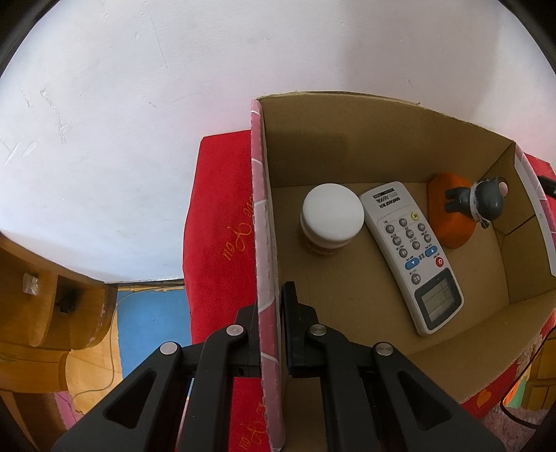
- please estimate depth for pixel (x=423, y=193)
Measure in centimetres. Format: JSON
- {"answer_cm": 18.1}
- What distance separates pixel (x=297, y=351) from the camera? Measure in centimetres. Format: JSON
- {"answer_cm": 6.8}
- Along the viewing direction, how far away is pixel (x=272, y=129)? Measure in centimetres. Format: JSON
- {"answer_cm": 13.4}
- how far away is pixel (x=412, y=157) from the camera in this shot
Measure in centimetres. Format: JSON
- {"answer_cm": 15.8}
